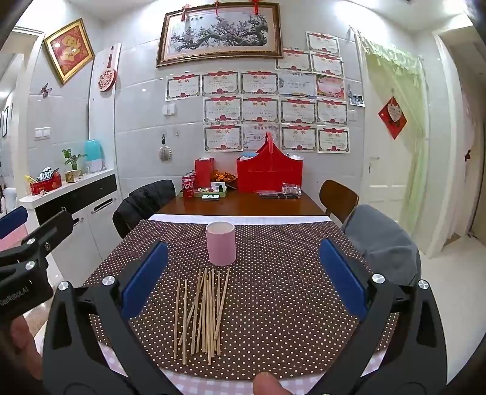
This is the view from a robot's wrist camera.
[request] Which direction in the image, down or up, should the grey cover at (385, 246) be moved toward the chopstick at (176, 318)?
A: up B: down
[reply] B
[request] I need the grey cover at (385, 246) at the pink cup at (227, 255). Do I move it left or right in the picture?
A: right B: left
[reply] B
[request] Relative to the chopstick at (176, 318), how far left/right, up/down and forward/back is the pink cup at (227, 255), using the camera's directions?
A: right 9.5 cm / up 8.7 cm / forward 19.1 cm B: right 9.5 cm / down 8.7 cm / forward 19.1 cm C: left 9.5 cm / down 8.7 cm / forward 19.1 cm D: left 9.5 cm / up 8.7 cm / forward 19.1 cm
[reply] A
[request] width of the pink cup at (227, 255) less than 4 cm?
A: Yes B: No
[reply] B
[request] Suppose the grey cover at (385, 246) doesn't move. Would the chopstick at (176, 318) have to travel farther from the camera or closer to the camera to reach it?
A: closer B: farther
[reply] B
